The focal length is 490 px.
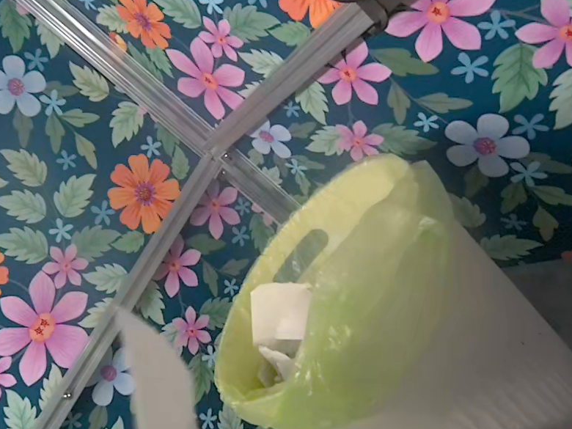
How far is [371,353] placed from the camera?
35.2cm

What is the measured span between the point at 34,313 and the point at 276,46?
467mm

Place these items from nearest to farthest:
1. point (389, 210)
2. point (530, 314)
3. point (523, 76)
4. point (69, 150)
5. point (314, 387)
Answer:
point (314, 387) → point (389, 210) → point (530, 314) → point (523, 76) → point (69, 150)

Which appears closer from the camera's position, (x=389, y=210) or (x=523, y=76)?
(x=389, y=210)

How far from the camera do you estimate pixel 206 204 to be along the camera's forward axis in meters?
0.834

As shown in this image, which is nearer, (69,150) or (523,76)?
(523,76)

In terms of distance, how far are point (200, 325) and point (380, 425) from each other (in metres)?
0.449

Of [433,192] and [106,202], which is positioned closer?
[433,192]

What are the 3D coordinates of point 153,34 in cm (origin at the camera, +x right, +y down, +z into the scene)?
(-19.1, -23.5, 70.8)

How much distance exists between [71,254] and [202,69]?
12.47 inches

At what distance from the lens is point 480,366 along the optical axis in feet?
1.331

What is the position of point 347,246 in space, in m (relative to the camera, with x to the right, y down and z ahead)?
(0.041, 0.023, 0.366)

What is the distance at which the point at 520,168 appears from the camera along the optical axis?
0.634 m

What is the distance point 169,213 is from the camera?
77.3 cm

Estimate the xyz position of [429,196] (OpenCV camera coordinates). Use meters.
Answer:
(0.101, -0.010, 0.393)

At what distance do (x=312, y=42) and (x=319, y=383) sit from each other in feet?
1.166

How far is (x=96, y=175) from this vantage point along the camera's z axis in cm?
74.2

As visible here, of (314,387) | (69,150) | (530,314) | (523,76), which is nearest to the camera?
(314,387)

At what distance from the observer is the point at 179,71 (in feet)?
2.460

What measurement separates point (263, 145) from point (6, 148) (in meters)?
0.391

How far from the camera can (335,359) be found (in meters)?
0.344

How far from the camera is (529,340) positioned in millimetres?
452

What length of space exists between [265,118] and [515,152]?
31.7cm
